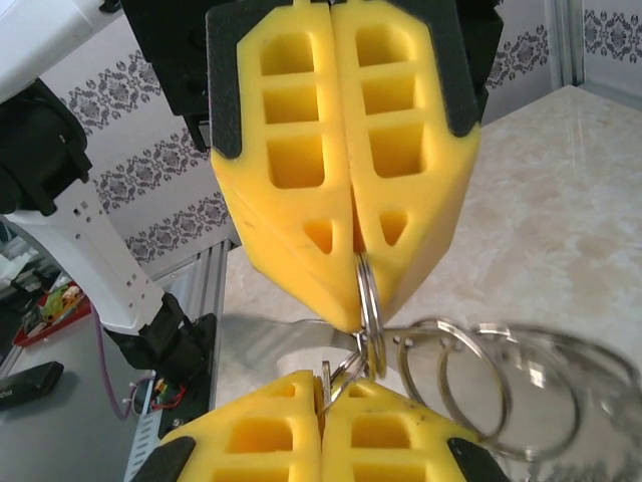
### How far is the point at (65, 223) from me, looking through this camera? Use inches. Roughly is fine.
Depth: 14 in.

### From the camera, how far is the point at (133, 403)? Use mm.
I'd estimate 590 mm.

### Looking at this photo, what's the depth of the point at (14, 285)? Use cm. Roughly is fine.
Somewhere near 120 cm.

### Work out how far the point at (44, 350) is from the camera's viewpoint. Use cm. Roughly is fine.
Maybe 83 cm.

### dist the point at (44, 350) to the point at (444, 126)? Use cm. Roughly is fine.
About 101 cm apart.

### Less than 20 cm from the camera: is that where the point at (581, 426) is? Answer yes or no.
no

